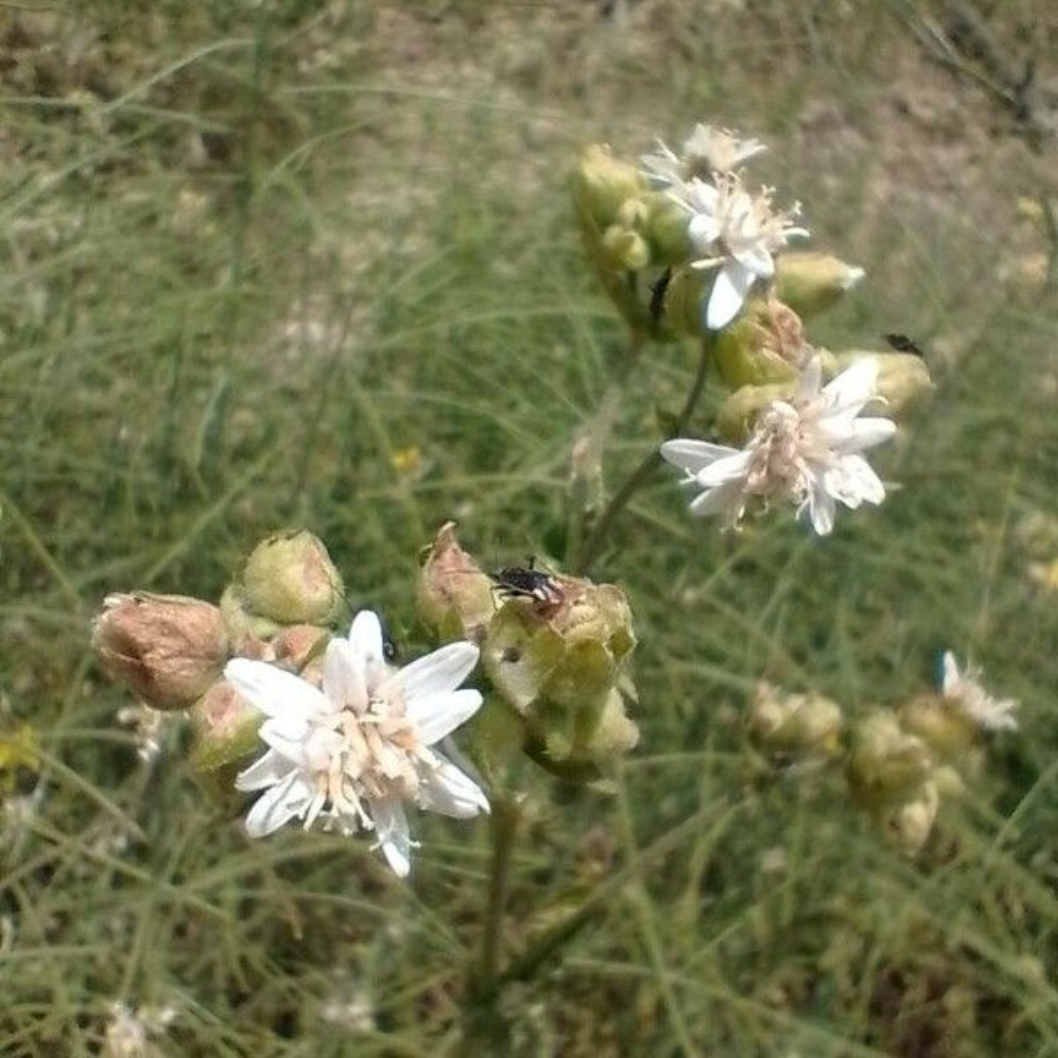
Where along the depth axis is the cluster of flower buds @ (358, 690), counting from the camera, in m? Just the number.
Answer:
0.23
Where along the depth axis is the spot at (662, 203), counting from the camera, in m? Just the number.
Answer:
0.27
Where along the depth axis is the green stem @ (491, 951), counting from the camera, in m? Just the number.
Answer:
0.28
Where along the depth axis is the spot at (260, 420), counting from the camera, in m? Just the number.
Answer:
0.38
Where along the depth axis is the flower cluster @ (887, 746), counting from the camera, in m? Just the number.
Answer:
0.29
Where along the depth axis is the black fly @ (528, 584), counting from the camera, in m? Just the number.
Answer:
0.23
